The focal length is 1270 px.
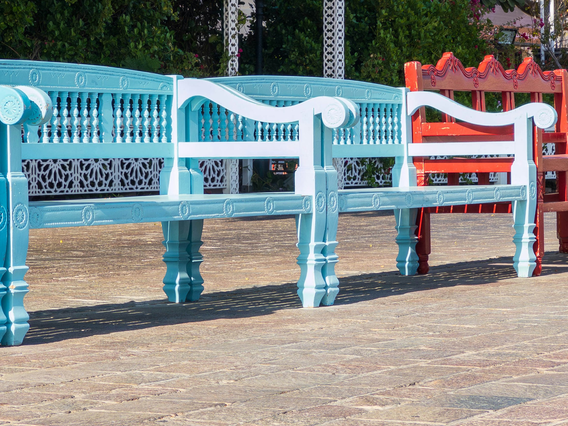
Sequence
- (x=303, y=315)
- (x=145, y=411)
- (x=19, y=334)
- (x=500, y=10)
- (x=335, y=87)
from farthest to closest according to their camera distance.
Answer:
(x=500, y=10)
(x=335, y=87)
(x=303, y=315)
(x=19, y=334)
(x=145, y=411)

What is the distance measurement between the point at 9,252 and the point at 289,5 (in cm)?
1442

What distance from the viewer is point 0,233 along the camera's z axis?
4581 millimetres

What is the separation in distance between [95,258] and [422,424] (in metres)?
5.80

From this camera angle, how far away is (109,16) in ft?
49.5

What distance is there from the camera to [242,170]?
56.9 feet

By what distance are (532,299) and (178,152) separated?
6.17 feet

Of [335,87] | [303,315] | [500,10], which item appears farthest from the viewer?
[500,10]

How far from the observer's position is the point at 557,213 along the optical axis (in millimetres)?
8486

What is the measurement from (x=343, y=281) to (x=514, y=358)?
283 centimetres

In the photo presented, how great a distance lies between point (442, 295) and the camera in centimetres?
644

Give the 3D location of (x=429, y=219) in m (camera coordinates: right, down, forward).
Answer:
(0.93, 0.04, 8.11)

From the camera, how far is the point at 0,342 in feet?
15.5

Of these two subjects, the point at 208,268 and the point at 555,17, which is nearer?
the point at 208,268

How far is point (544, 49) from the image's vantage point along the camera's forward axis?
868 inches

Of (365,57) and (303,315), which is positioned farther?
(365,57)

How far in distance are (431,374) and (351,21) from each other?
14620mm

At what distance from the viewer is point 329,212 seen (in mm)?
5896

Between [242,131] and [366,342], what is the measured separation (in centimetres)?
232

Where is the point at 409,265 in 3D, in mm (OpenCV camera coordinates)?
(740, 308, 7504)

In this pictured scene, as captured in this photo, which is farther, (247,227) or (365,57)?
(365,57)

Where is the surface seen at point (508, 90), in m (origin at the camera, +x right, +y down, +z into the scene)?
(1.44, -0.79, 8.25)

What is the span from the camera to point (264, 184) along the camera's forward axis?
17.7 meters
